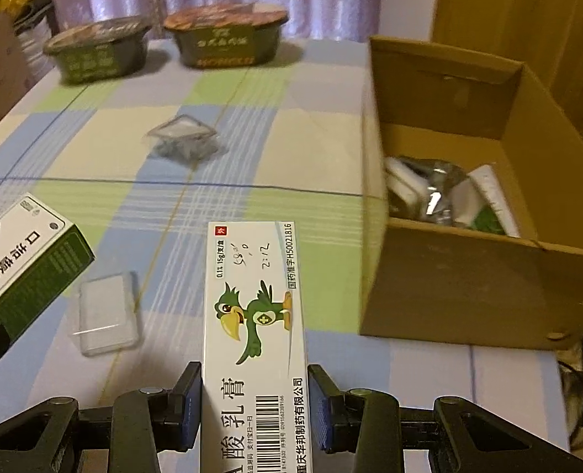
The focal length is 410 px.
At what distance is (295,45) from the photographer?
731mm

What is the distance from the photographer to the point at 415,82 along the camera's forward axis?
19.39 inches

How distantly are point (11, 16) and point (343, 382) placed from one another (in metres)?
1.685

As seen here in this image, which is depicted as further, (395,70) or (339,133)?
(339,133)

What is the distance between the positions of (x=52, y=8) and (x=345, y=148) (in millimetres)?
1617

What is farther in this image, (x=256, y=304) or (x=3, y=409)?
(x=3, y=409)

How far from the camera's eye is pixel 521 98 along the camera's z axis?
1.489ft

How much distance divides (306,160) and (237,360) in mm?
388

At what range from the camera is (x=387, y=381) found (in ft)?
0.998

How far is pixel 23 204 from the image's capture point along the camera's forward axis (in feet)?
0.645

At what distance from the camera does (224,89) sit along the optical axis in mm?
612

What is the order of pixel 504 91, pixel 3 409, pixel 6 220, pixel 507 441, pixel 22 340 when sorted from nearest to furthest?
pixel 507 441
pixel 6 220
pixel 3 409
pixel 22 340
pixel 504 91

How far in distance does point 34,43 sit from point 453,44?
58.65 inches

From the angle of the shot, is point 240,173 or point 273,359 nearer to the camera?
point 273,359

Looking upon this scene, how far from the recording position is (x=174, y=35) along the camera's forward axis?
611 millimetres

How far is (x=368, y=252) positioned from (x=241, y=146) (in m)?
0.252

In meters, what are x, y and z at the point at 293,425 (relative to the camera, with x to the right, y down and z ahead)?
(0.001, 0.058, 0.118)

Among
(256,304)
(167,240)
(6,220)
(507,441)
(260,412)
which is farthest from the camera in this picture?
(167,240)

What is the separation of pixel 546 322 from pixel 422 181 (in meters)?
0.169

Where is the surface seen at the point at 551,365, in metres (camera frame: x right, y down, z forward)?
(0.239, 0.109, 0.307)

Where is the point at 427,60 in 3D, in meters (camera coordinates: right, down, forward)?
(0.172, -0.222, 0.466)

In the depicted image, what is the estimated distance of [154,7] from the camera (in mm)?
1414

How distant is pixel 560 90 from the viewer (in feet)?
2.443
